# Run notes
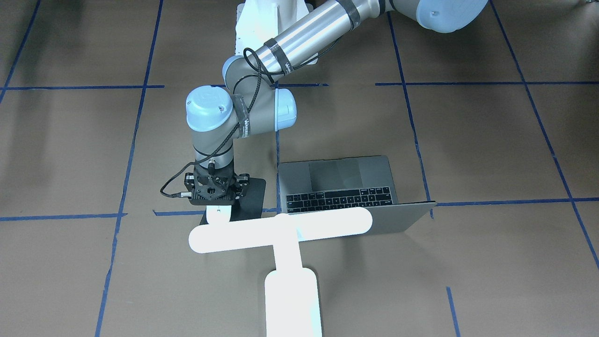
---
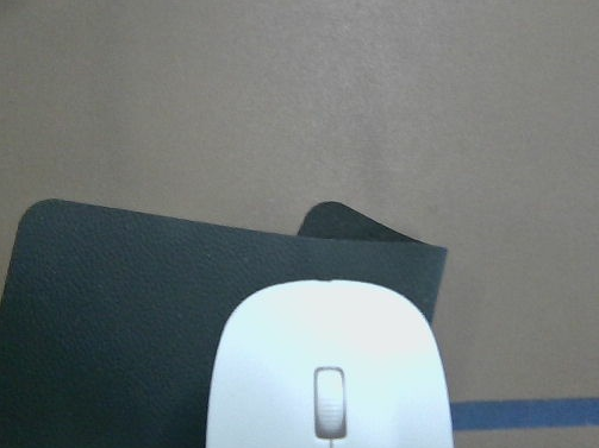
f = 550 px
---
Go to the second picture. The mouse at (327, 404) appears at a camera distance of 0.128 m.
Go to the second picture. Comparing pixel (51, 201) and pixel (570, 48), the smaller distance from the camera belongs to pixel (51, 201).
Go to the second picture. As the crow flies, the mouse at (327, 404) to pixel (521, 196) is 0.124 m.
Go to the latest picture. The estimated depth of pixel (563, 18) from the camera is 0.230 m.
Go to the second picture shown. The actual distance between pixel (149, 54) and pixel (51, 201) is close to 0.065 m.
